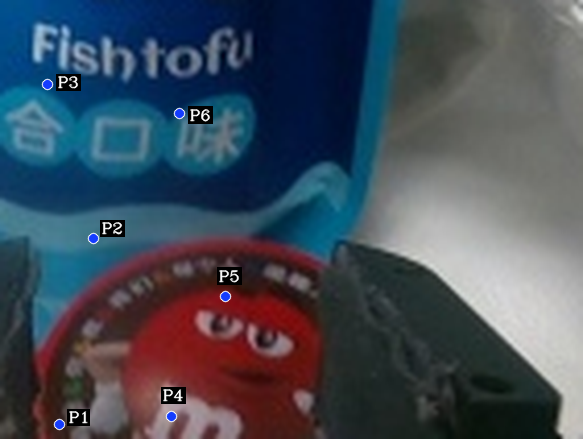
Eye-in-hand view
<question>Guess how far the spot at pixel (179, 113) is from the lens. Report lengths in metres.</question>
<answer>0.151</answer>
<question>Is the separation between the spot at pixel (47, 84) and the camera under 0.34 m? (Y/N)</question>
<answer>Y</answer>
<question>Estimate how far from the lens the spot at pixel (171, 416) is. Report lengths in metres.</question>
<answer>0.142</answer>
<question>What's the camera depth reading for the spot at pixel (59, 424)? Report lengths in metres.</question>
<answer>0.142</answer>
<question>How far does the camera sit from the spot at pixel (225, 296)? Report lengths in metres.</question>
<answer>0.160</answer>
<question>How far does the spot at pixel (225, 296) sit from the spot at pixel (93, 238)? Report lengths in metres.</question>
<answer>0.028</answer>
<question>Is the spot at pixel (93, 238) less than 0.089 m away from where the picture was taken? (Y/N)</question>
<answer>N</answer>
